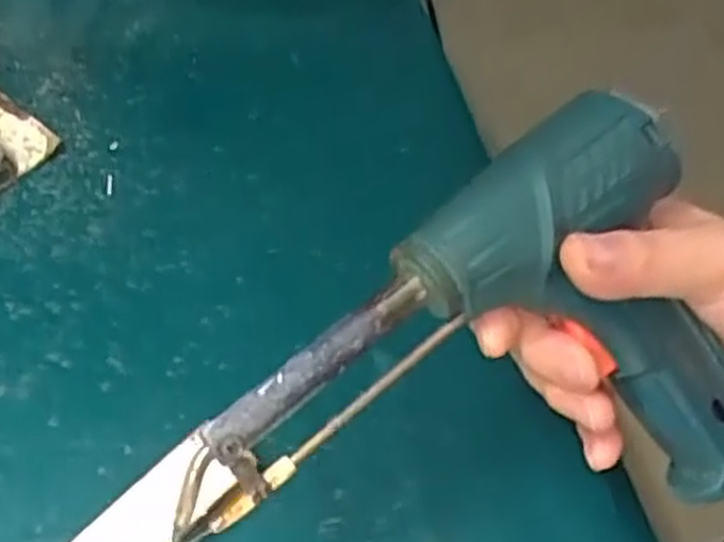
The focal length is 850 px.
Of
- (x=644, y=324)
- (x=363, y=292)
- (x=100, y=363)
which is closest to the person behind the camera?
(x=644, y=324)

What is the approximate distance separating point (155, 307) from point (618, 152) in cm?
20.6

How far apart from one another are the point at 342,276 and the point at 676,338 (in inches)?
6.19

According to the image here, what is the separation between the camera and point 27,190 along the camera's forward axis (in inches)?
16.39

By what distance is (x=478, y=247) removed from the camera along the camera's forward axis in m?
0.266

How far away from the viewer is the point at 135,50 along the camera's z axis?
0.492 metres

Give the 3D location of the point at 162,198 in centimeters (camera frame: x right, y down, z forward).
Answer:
(-10.1, -3.6, 42.2)

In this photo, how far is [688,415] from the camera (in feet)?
1.004

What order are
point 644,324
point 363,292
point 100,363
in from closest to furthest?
1. point 644,324
2. point 100,363
3. point 363,292

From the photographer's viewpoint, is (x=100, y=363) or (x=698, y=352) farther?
(x=100, y=363)

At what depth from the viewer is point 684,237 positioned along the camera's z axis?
11.03 inches

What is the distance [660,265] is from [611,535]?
11.6 centimetres

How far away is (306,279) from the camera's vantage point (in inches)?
15.87

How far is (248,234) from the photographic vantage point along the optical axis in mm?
413

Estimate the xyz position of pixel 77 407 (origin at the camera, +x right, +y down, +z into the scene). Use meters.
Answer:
(-0.120, 0.057, 0.342)

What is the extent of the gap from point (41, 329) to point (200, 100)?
0.170 metres

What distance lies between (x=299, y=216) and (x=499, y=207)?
0.172 meters

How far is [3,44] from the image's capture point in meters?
0.480

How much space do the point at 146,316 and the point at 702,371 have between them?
222mm

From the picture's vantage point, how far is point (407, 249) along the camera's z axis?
0.884ft

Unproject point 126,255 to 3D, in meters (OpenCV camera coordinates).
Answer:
(-0.113, -0.008, 0.398)

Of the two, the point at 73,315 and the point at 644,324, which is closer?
the point at 644,324
